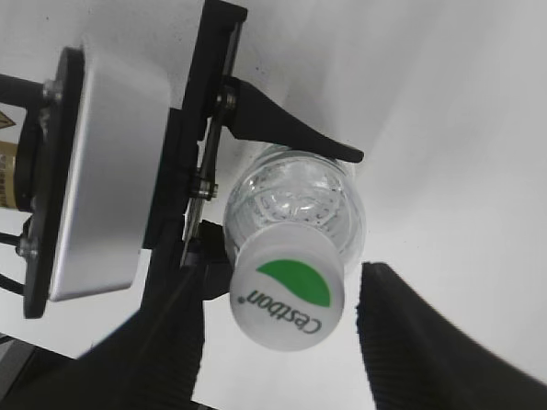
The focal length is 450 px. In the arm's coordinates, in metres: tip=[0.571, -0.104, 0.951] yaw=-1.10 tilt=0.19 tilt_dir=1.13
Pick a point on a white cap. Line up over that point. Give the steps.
White cap: pixel (288, 279)
Going straight down, the gripper lands at: (283, 298)
Gap right in the picture ≈ 0.001 m
Gap up in the picture ≈ 0.007 m
Picture right, in the arm's axes = (cos(yaw), sin(yaw)) = (cos(-1.10), sin(-1.10)) = (0.454, -0.891)
Picture up, in the arm's axes = (-sin(yaw), cos(yaw)) = (0.891, 0.454)
Move = gap right * picture right + gap up * picture up = 0.001 * (0.454, -0.891) + 0.007 * (0.891, 0.454) = (0.007, 0.002) m
Goal = tip + move = (0.571, -0.104) + (0.007, 0.002) = (0.578, -0.102) m
Length of the move = sqrt(0.007^2 + 0.002^2) = 0.007 m
Lined up before the move (within 0.02 m)? 0.007 < 0.02, so yes
